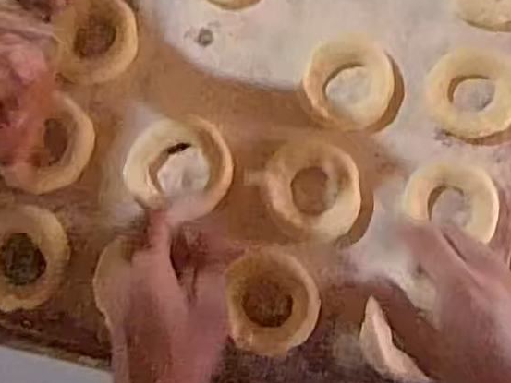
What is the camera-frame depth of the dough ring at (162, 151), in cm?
54.9
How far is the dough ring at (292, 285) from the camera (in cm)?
53.2
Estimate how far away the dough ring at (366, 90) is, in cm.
56.9
